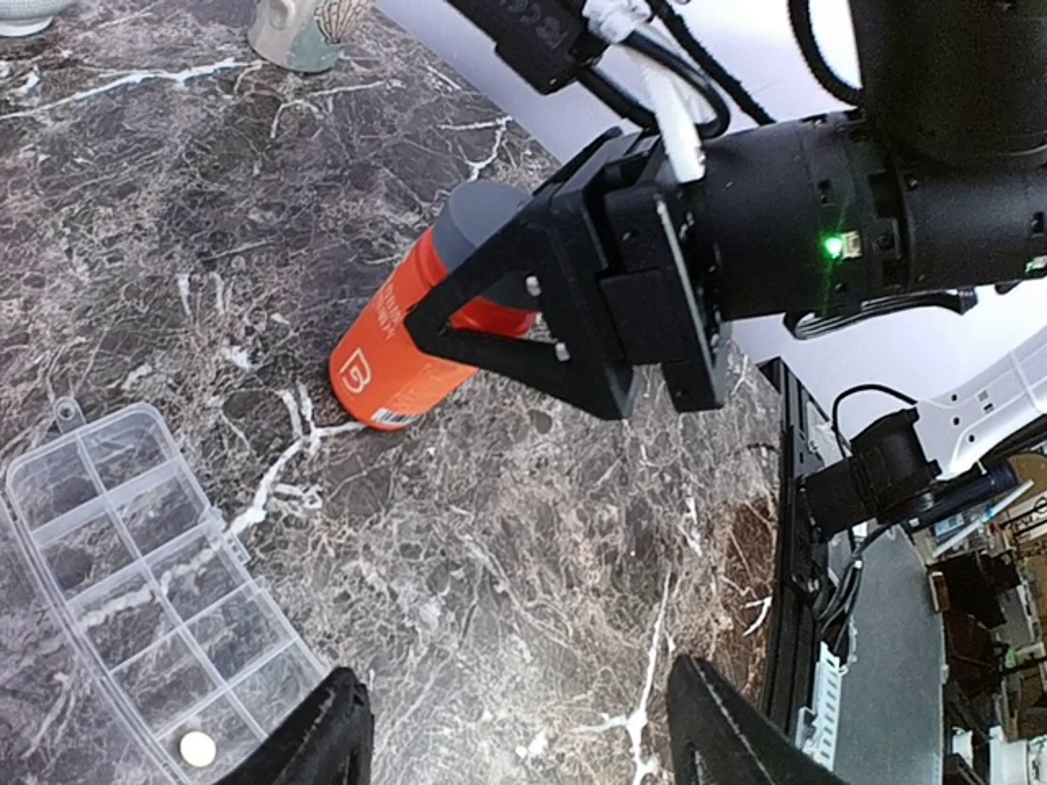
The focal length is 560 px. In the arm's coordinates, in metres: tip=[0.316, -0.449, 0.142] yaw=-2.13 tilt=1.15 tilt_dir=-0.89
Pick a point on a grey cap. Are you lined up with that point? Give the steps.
Grey cap: pixel (475, 213)
Spot straight below the gripper: (318, 707)
Offset right in the picture: about -0.008 m (measured parallel to the ground, though from here the point appears right of the landing spot)
Offset up in the picture: about 0.145 m
Picture right, in the arm's axes = (cos(yaw), sin(yaw)) = (cos(-2.13), sin(-2.13)) = (-0.531, -0.848)
Picture up, in the arm's axes = (-sin(yaw), cos(yaw)) = (0.848, -0.531)
Move = offset right * picture right + offset up * picture up = -0.008 * (-0.531, -0.848) + 0.145 * (0.848, -0.531) = (0.127, -0.070) m
New position = tip + move = (0.316, -0.449) + (0.127, -0.070) = (0.443, -0.519) m
Distance to move = sqrt(0.127^2 + (-0.070)^2) = 0.145 m
Lined up (within 0.02 m)? 0.145 >= 0.02, so no
